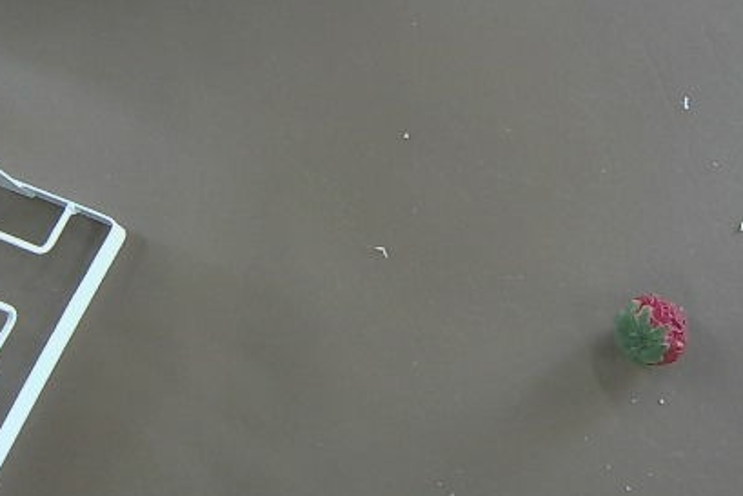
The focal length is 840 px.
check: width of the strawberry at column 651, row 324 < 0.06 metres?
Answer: Yep
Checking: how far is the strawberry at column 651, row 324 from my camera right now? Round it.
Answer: Approx. 0.37 metres
